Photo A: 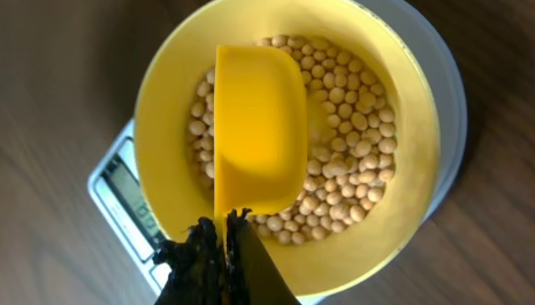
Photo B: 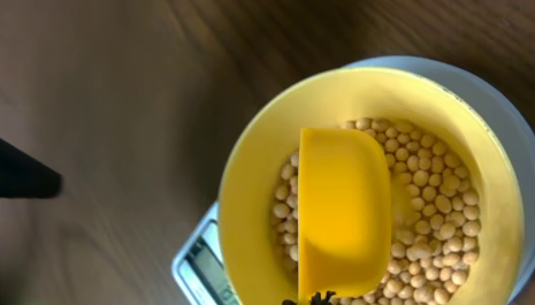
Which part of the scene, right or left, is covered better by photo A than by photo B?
Right
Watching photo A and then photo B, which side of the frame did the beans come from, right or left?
Left
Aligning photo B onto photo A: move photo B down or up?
Up
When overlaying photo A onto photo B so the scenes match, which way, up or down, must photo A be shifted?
Down
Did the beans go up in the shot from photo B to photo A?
Yes
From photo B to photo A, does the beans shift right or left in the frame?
Left
